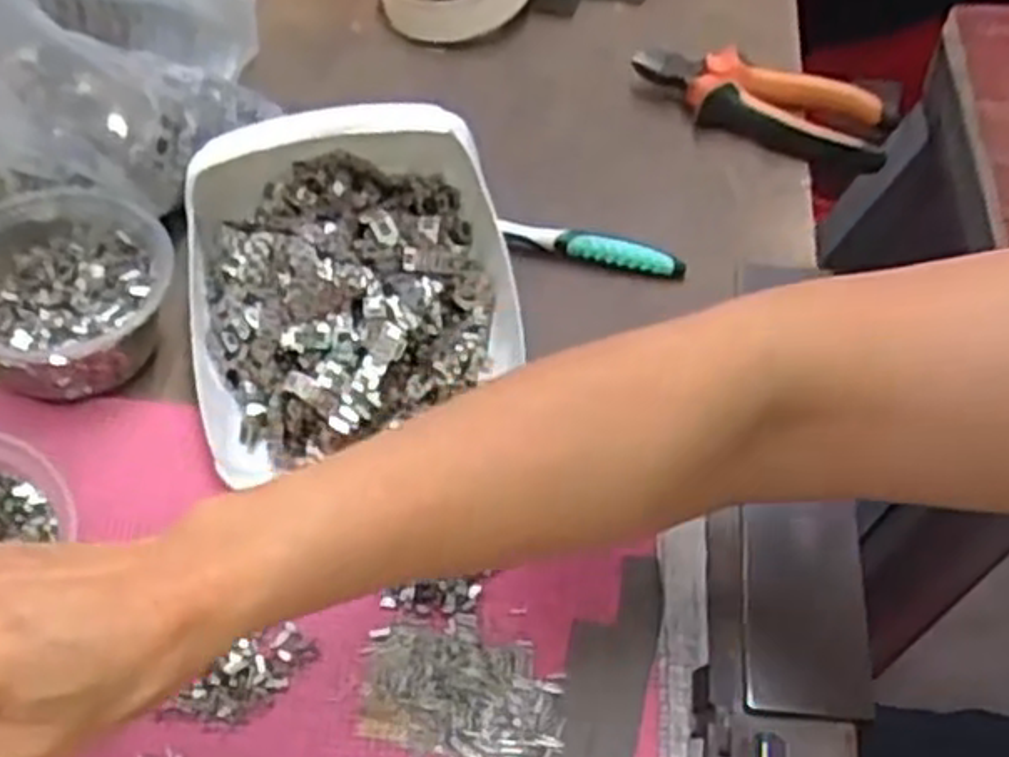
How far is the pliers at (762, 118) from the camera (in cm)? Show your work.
Edges: (631, 59), (888, 134)
True span across the line of sight ≈ 15.7 cm
Apparent span = √((888 - 631)² + (134 - 59)²) = 268 px
Focal length ≈ 1090 px
Depth = focal length · true span / apparent span = 1090 · 15.7 / 268 = 63.9 cm
